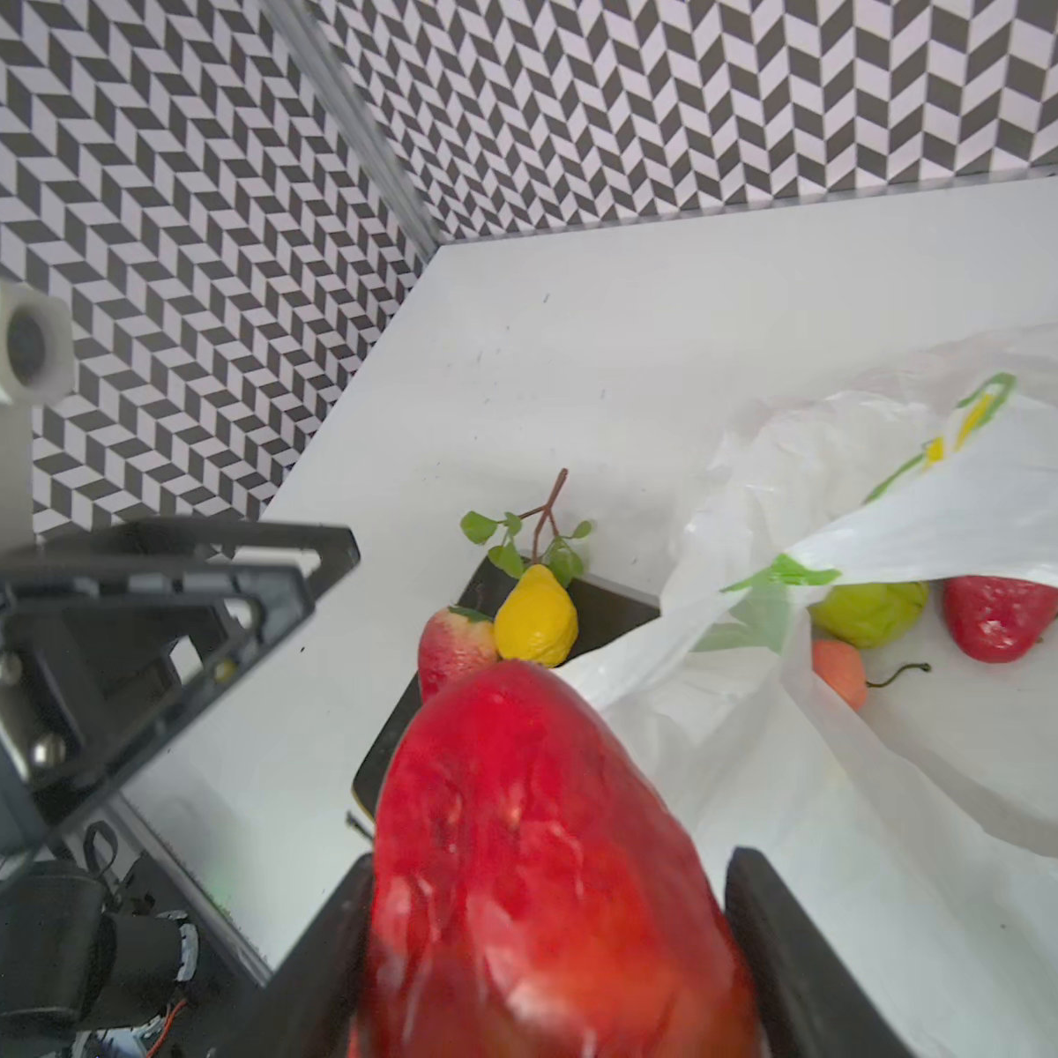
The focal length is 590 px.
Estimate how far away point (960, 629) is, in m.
0.290
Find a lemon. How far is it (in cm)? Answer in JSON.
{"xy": [537, 617], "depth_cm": 37.4}
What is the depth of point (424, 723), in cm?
9.3
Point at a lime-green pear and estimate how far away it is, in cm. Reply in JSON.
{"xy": [870, 613], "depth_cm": 29.3}
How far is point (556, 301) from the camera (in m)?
0.579
